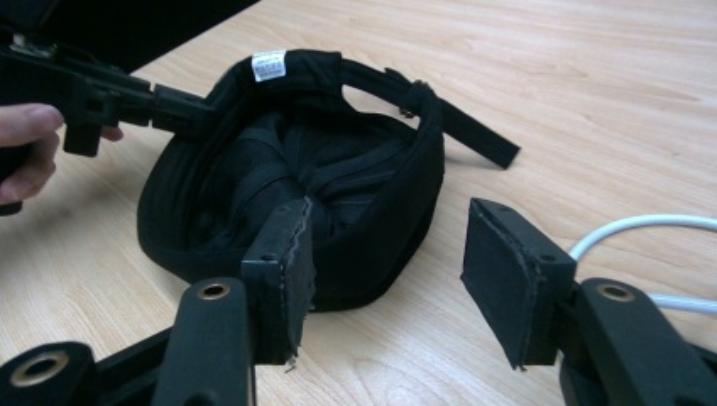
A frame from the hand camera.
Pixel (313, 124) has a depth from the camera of twenty-eight centimetres.
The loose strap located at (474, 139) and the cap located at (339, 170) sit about nine centimetres from each other.
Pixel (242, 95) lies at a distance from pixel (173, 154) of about seven centimetres.
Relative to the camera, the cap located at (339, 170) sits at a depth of twenty-five centimetres.
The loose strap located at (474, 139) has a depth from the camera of twenty-three centimetres.
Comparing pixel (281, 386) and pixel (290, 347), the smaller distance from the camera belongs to pixel (290, 347).
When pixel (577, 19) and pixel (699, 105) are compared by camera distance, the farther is pixel (577, 19).
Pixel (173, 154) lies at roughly twenty-five centimetres from the camera.
